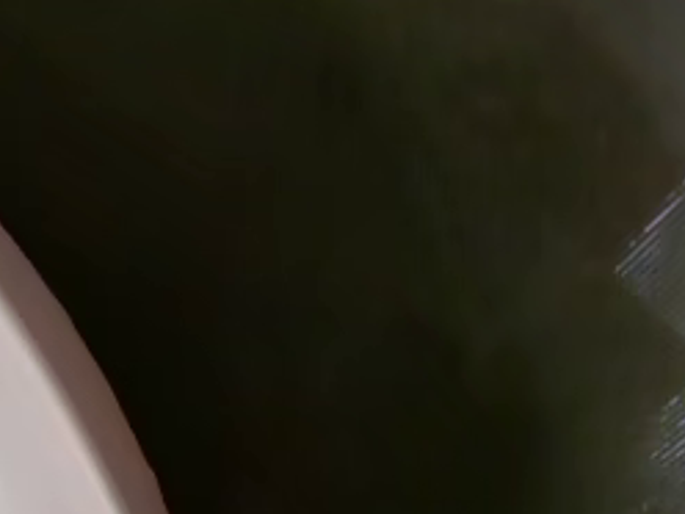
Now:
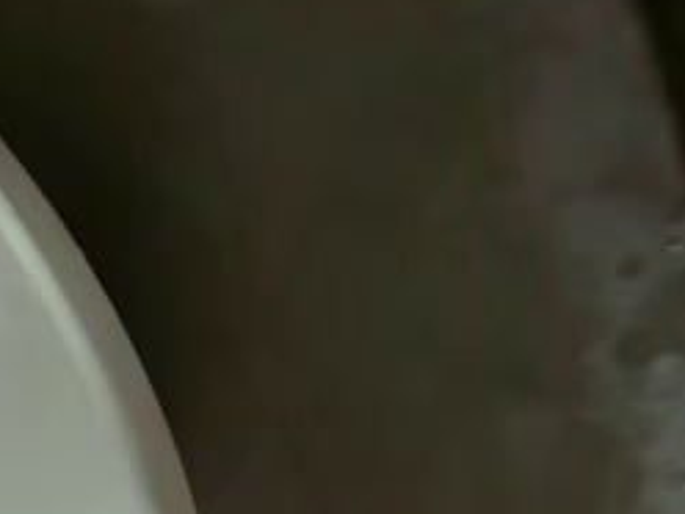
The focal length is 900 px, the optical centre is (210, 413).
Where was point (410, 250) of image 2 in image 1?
out of view
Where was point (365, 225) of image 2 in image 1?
out of view
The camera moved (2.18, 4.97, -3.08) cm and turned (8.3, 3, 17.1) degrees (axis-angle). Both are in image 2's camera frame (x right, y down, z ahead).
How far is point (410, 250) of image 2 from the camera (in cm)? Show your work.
Match in image 1: out of view, so can't triangulate
Depth ≈ 11.6 cm
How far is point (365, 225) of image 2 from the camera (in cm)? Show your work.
Match in image 1: out of view, so can't triangulate
Depth ≈ 11.6 cm
